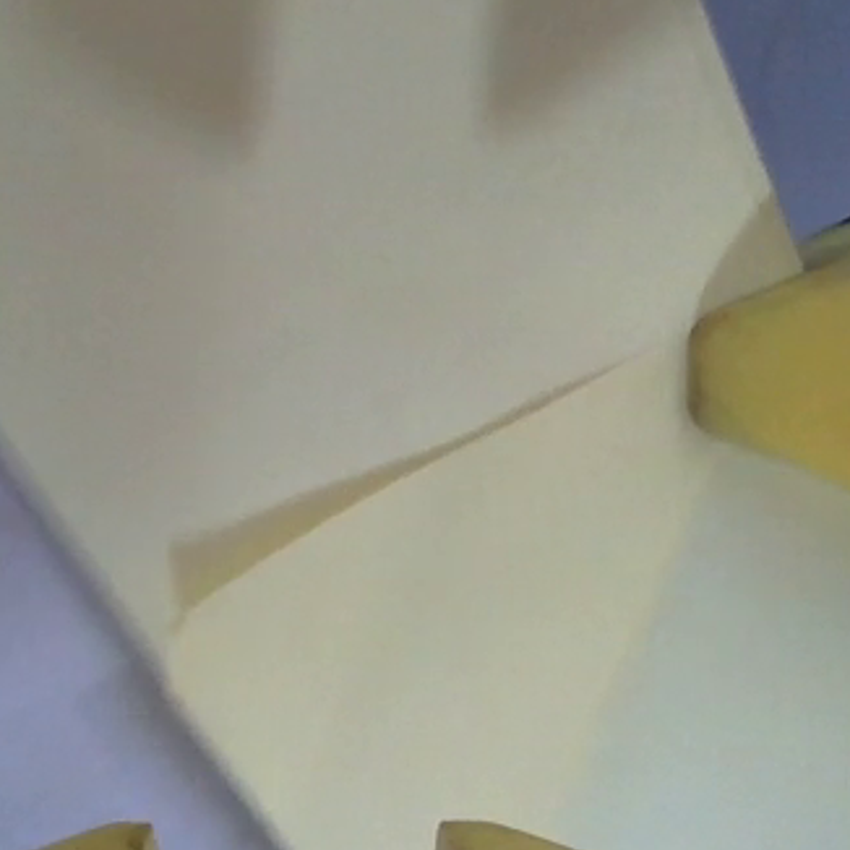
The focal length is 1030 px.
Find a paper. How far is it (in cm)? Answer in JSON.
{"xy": [306, 207], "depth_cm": 13.1}
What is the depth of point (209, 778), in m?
0.158
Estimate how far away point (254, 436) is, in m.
0.140
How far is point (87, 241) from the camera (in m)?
0.132
